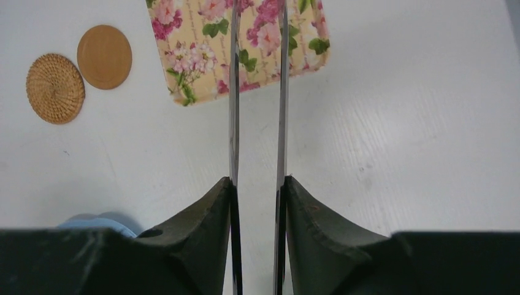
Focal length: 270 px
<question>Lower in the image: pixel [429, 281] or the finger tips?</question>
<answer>pixel [429, 281]</answer>
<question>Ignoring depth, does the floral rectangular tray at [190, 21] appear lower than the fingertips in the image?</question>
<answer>no</answer>
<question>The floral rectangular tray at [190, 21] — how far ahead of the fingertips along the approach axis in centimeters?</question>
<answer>27.1 cm</answer>
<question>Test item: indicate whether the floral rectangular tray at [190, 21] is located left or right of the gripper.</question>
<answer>left</answer>
